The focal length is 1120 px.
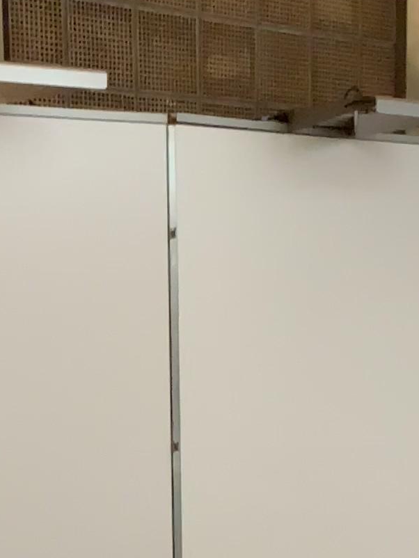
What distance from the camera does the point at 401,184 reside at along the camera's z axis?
3823 mm

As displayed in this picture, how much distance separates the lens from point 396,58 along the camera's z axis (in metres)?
4.26

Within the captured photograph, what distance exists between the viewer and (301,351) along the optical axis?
347 centimetres

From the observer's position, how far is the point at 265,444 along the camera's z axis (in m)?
3.36

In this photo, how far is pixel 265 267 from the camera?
11.0 ft

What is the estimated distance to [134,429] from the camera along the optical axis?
307 centimetres

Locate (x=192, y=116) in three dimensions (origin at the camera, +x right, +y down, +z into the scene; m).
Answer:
(-0.05, -0.47, 3.30)

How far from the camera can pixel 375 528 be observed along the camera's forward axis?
3.74 metres

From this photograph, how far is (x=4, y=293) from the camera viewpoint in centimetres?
284

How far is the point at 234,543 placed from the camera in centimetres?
328
